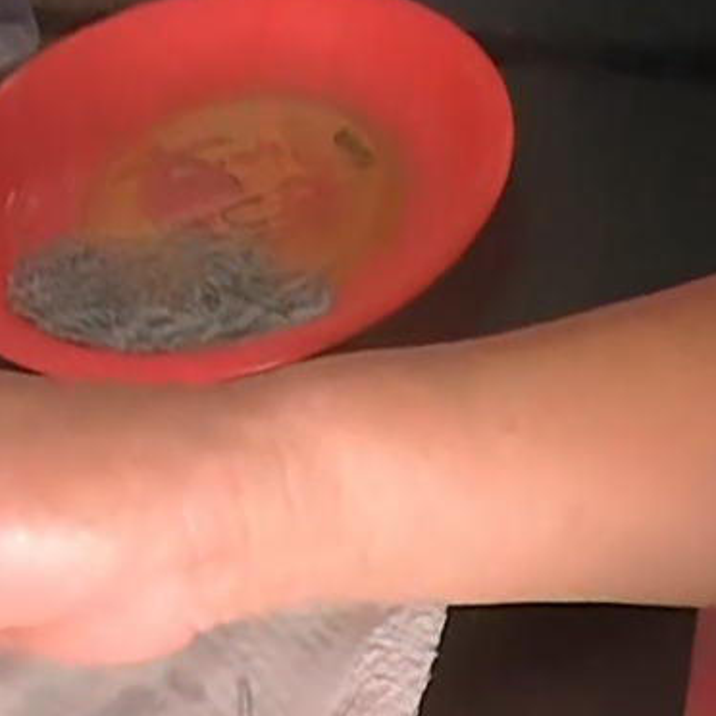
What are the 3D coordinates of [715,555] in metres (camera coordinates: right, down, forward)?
(0.092, 0.051, 0.282)

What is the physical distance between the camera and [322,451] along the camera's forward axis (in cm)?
23.4

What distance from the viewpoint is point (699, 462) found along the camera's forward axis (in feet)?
0.885

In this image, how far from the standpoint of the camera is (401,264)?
0.395m

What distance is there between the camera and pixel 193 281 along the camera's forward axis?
16.66 inches

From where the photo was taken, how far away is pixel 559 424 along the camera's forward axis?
0.864 feet

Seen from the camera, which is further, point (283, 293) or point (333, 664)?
point (283, 293)

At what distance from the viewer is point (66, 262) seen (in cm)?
44.1

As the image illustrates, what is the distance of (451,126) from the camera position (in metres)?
0.444

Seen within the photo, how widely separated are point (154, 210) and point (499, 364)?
0.232 m

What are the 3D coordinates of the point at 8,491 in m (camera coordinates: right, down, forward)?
(-0.064, 0.025, 0.207)

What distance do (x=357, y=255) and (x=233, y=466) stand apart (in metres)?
0.212

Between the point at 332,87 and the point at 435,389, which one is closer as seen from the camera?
the point at 435,389

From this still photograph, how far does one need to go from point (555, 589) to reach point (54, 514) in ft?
0.440

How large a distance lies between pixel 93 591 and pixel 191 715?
0.341ft

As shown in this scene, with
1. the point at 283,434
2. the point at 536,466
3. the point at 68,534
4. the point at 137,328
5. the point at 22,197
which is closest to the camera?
the point at 68,534

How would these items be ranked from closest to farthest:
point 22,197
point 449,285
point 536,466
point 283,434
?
1. point 283,434
2. point 536,466
3. point 22,197
4. point 449,285

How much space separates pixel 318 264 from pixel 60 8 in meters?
0.604

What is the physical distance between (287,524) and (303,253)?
21.0cm

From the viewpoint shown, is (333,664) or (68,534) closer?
(68,534)

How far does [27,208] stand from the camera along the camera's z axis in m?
0.454

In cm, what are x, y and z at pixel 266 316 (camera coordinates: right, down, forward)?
(-3.3, -1.5, 40.4)

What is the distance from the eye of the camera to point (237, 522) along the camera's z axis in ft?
0.742
